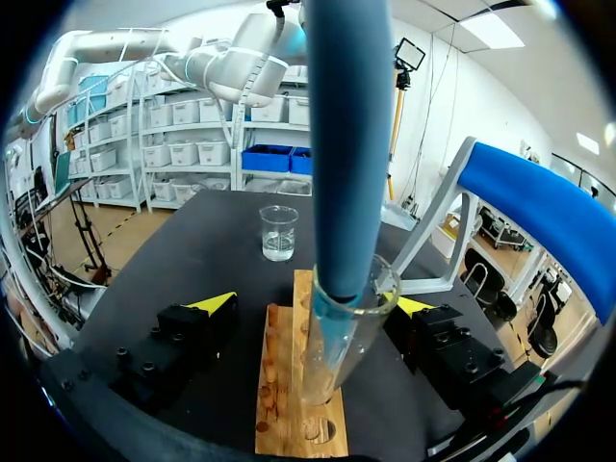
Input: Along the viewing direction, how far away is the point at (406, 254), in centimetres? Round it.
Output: 27 cm
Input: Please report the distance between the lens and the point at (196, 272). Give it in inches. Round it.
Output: 12 in
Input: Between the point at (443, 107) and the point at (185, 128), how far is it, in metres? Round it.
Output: 2.93 m
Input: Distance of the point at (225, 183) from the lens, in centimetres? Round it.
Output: 190 cm
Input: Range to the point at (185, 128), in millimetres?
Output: 1451 mm
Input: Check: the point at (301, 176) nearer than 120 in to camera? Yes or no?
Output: yes
